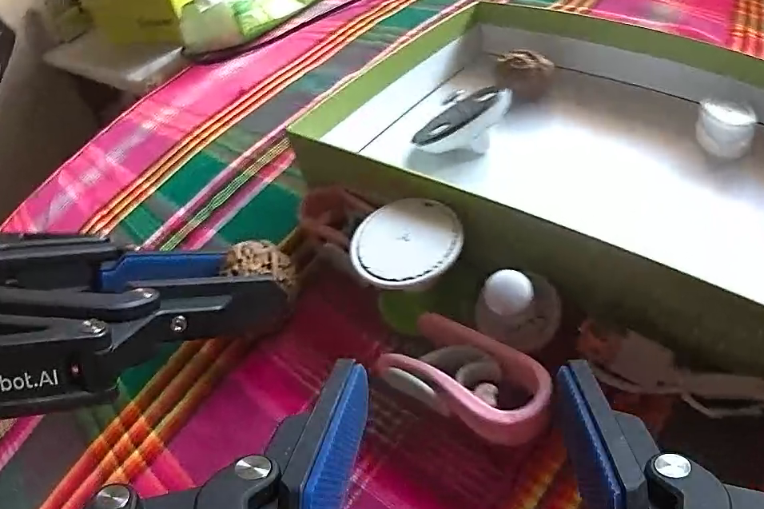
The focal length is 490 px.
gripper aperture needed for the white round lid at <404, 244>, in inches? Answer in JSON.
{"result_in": 1.4}
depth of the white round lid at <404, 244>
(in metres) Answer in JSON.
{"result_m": 0.143}
